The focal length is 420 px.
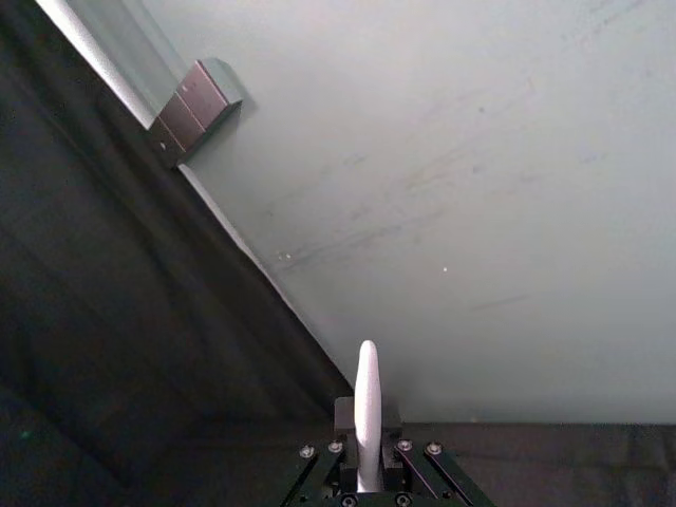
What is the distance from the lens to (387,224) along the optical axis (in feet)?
2.406

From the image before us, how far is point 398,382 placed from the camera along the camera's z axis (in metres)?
0.957

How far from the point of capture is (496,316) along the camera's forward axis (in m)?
0.723

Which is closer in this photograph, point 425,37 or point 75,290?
point 425,37

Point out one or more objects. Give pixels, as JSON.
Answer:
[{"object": "spoon handle", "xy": [368, 402]}]

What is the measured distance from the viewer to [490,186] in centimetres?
60.6

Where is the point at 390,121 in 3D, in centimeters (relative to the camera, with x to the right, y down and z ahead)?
(8.0, -20.0, 62.8)

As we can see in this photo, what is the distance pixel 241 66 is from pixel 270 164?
177 mm

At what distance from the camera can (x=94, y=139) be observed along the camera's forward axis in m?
0.846

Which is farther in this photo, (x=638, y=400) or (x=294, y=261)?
(x=294, y=261)

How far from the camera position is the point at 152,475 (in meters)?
0.806

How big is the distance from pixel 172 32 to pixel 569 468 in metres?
0.845

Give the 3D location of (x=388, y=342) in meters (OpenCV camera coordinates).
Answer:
(0.109, 0.191, 0.899)

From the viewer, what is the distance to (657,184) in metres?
0.503

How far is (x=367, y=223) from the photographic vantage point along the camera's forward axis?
753 millimetres

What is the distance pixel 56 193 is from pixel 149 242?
0.633ft

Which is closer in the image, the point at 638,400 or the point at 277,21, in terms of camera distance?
the point at 277,21

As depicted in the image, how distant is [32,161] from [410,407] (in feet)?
3.131
